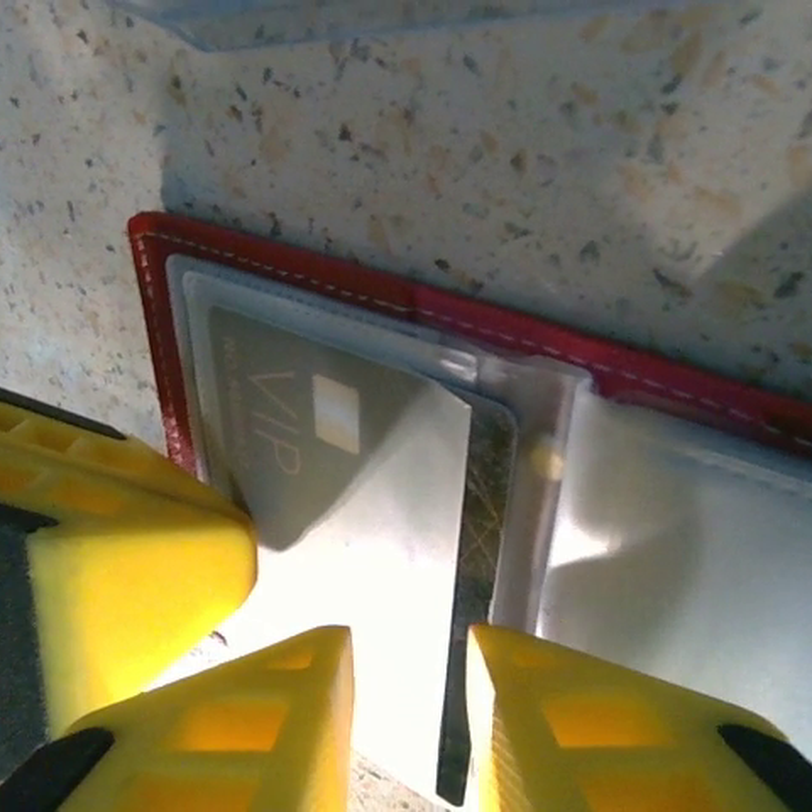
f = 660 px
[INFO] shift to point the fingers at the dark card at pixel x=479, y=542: right by 0.4 inches; up by 0.7 inches
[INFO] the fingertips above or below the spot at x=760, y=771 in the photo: above
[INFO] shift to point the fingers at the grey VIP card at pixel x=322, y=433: left by 0.5 inches; up by 1.0 inches
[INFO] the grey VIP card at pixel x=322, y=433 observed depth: 4.0 inches
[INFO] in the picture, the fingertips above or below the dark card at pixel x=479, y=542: below
